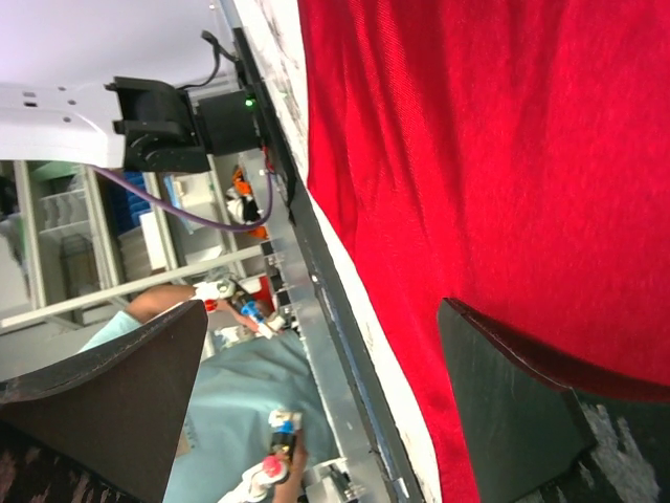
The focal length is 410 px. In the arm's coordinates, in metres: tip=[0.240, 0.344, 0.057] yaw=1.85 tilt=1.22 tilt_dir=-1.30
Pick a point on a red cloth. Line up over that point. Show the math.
Red cloth: pixel (489, 146)
Spot straight below the gripper: (428, 273)
Offset right in the image ≈ 0.011 m
Offset up in the image ≈ 0.065 m
Image right, in the arm's axes = (cos(yaw), sin(yaw)) = (cos(1.85), sin(1.85)) = (-0.276, 0.961)
Image up, in the arm's axes = (-sin(yaw), cos(yaw)) = (-0.961, -0.276)
Move = offset right × image right + offset up × image up = 0.011 × (-0.276, 0.961) + 0.065 × (-0.961, -0.276) = (-0.066, -0.007) m
Target = tip + move = (0.240, 0.344) + (-0.066, -0.007) = (0.174, 0.337) m
Length of the move = √((-0.066)² + (-0.007)²) = 0.066 m
Lined up to begin with (within 0.02 m)? 0.066 ≥ 0.02, so no
